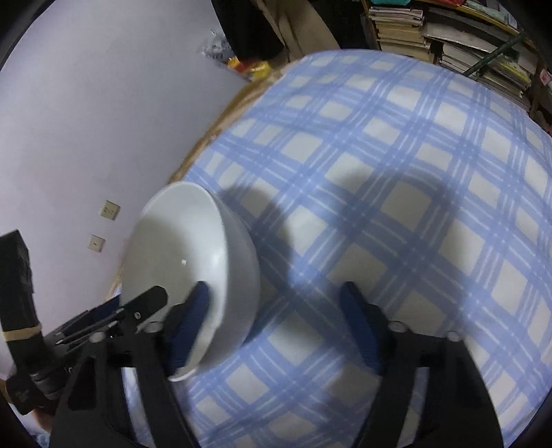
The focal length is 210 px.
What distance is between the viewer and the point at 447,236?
0.337ft

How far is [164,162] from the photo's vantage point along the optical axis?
0.89 m

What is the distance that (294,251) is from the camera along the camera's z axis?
146mm

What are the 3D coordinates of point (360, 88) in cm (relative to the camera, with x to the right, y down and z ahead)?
(8.8, -14.5, 17.1)

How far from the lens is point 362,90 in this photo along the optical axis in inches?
6.68

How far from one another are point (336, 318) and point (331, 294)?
0.050 feet

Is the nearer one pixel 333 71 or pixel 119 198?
pixel 333 71

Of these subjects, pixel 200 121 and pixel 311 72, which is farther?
pixel 200 121

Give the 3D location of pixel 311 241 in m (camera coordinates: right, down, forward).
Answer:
(0.024, 0.008, 0.143)

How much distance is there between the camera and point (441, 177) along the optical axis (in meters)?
0.12

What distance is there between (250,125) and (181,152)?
86.2 centimetres

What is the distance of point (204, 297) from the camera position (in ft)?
0.35

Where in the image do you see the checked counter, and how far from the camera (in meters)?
(396, 179), 0.131 meters

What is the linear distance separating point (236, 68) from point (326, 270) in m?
0.92

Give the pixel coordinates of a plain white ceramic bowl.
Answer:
(193,262)

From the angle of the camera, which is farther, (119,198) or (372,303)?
(119,198)

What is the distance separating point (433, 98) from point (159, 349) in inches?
10.51

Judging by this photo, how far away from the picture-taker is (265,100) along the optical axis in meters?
0.24

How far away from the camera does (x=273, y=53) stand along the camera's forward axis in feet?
2.03
